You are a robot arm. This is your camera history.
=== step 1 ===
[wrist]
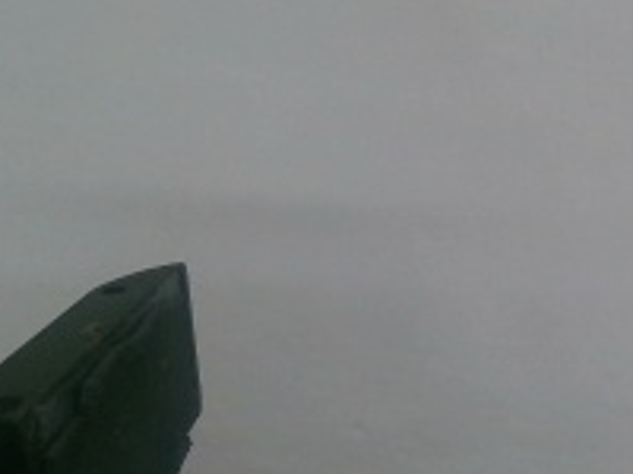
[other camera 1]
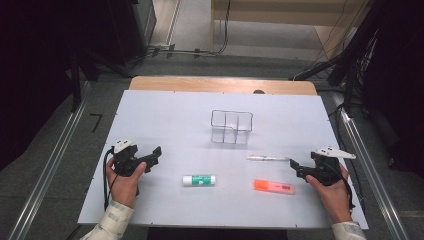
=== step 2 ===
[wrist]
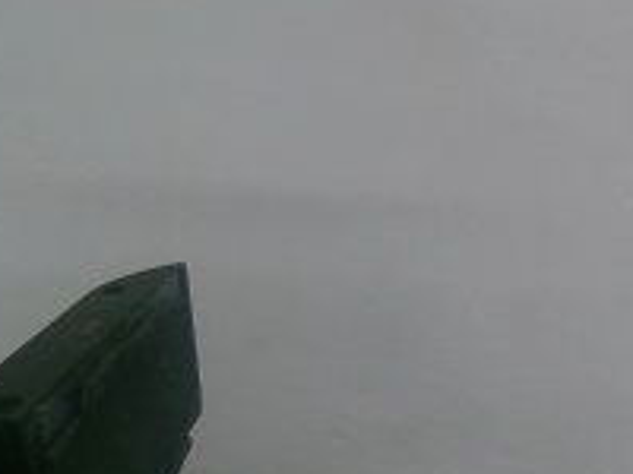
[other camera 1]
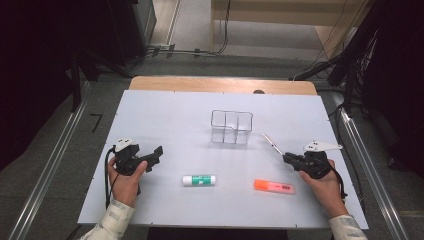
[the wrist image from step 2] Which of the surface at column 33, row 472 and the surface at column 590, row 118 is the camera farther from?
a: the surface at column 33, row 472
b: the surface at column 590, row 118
b: the surface at column 590, row 118

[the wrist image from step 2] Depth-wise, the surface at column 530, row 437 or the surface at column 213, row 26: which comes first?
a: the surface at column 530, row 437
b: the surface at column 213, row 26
a: the surface at column 530, row 437

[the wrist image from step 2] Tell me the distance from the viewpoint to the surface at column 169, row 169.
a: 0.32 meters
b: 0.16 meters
b: 0.16 meters

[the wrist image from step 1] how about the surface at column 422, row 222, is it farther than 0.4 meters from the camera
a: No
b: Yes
a: No

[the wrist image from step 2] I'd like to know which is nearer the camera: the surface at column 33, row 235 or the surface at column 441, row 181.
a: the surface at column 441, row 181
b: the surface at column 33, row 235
b: the surface at column 33, row 235

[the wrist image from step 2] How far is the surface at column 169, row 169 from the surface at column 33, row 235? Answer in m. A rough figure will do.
0.03 meters.

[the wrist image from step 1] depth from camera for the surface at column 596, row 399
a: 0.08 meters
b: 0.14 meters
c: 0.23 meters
b: 0.14 meters

